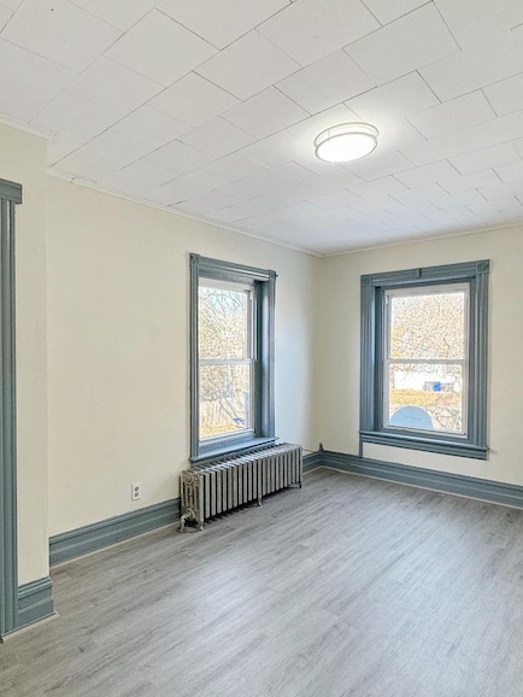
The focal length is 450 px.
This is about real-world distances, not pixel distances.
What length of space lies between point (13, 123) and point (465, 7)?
2077 mm

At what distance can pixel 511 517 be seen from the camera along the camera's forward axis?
4302 mm

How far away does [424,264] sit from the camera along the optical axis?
533 cm

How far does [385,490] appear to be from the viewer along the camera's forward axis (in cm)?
506

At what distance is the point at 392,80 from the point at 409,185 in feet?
4.79

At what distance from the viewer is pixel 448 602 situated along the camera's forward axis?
107 inches

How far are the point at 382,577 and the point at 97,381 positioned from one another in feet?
8.00

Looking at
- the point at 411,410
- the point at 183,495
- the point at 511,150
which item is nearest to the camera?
the point at 511,150

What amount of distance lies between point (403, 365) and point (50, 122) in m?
4.41

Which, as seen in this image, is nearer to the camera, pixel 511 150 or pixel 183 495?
pixel 511 150

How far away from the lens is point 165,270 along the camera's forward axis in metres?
3.90

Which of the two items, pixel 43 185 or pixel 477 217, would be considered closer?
pixel 43 185

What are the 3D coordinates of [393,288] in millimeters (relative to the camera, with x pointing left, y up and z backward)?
(-1506, 643, -5652)

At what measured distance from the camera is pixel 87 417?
319 cm

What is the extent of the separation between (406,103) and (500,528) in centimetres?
343

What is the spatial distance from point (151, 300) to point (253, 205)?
3.82 feet

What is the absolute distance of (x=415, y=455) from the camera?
5.28 metres

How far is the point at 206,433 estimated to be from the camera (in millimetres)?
4425

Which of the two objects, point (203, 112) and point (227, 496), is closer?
point (203, 112)

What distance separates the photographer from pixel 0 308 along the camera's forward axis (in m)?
2.26

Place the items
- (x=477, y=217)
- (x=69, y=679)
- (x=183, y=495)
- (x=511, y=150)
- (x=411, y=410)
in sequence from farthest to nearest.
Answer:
(x=411, y=410) → (x=477, y=217) → (x=183, y=495) → (x=511, y=150) → (x=69, y=679)

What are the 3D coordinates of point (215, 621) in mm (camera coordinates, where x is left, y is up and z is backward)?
(260, -1542, -2366)

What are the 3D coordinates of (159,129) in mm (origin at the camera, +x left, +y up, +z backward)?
(575, 1175, -2622)
